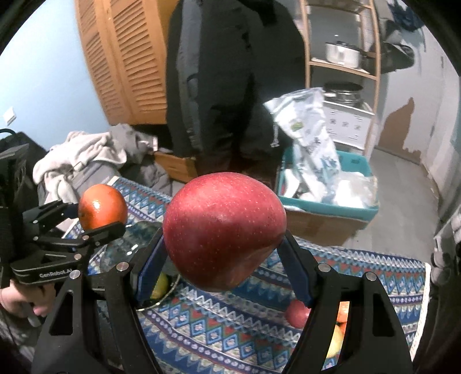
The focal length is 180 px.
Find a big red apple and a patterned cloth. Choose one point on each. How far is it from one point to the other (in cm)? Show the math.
Big red apple: pixel (225, 230), depth: about 8.0 cm
Patterned cloth: pixel (230, 322), depth: about 26.7 cm
Gap in the image plane: about 24.2 cm
Depth gap = 26.7 - 8.0 = 18.7 cm
Distance = sqrt(gap in the image plane^2 + depth gap^2) = sqrt(24.2^2 + 18.7^2) = 30.6 cm
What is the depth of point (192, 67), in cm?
47.0
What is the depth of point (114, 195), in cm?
16.5
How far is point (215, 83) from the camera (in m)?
0.463
